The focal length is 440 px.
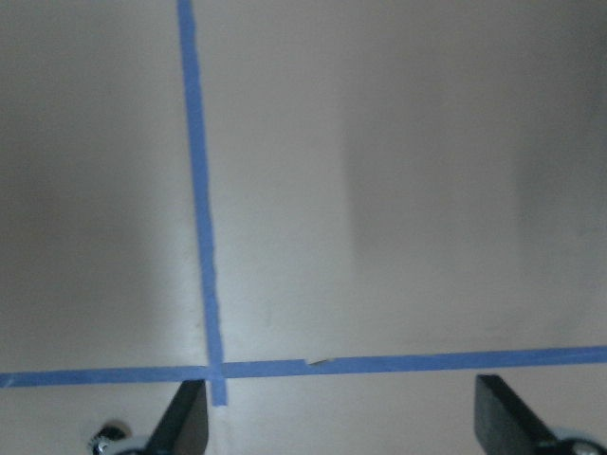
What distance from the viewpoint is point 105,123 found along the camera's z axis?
25.7 centimetres

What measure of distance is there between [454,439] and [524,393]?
4.9cm

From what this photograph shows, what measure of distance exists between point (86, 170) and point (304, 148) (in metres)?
0.13

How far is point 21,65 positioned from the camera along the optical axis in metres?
0.26

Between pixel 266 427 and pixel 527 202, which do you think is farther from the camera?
pixel 266 427

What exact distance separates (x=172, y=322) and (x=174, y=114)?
124 mm

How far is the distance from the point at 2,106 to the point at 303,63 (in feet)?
0.60

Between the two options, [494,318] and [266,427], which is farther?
[266,427]

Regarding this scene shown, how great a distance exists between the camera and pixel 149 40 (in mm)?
248

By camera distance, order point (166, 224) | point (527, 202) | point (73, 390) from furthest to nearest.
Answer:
point (73, 390), point (166, 224), point (527, 202)

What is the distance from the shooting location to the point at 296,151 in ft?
0.81

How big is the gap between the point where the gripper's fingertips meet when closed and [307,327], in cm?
10.1

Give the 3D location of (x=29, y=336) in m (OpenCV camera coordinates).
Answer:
(-0.176, 0.070, 0.280)

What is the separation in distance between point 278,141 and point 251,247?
63 mm

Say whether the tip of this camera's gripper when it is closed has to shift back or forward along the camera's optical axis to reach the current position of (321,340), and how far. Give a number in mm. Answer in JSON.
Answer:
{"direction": "forward", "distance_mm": 100}

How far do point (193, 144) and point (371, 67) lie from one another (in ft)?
0.35

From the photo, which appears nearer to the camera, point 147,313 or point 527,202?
point 527,202

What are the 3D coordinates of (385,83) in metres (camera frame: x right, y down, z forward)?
(0.043, -0.078, 0.238)

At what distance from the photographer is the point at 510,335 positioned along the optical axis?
24.9 cm

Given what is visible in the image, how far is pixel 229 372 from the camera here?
269mm

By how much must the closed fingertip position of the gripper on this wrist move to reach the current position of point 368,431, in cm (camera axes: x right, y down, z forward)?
(2.6, 6.5, 10.5)

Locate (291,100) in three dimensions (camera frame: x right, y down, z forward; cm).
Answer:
(-0.8, -7.0, 24.5)

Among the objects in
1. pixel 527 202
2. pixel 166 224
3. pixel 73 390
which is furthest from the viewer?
pixel 73 390

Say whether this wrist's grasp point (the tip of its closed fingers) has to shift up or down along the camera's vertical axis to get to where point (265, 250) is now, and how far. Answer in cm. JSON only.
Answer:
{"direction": "up", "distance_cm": 4.4}

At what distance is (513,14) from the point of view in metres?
0.23

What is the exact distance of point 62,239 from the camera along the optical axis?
269mm

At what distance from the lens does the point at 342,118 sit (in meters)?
0.24
